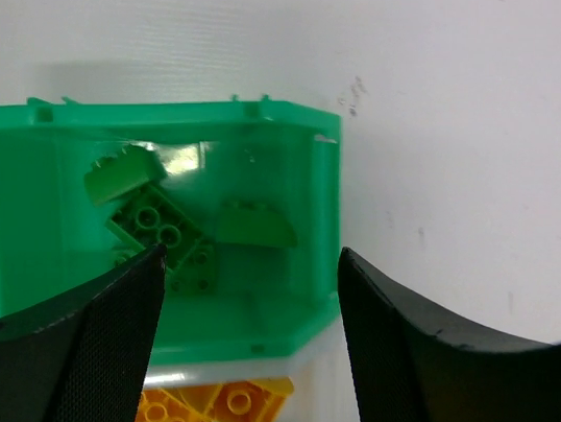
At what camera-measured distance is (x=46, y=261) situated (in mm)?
221

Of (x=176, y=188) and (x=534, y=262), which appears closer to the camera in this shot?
(x=176, y=188)

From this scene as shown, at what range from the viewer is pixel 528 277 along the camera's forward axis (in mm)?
302

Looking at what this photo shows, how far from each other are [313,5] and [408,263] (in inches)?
7.19

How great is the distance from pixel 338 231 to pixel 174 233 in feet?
0.316

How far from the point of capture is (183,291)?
0.250 meters

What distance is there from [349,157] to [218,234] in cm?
10.3

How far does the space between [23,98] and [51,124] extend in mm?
94

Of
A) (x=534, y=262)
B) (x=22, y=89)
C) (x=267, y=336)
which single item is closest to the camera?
(x=267, y=336)

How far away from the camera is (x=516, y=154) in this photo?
28.9 cm

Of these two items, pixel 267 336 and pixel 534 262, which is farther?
pixel 534 262

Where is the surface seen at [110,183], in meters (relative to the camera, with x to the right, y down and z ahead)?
(-0.088, -0.014, 0.206)

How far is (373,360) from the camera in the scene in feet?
0.323

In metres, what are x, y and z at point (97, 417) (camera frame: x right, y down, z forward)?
(-0.041, 0.046, 0.090)

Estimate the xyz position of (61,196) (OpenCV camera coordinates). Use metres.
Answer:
(-0.133, -0.009, 0.242)

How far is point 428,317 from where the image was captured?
86 mm

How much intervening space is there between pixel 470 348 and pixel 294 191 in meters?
0.198

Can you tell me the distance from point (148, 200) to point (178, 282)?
0.179ft

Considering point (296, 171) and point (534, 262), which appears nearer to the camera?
point (296, 171)

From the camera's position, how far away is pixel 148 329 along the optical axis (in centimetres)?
12.7

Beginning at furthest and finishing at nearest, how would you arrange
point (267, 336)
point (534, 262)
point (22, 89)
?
point (534, 262) > point (22, 89) > point (267, 336)

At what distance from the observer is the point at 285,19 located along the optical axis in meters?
0.255

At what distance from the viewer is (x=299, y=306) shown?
23.8 cm
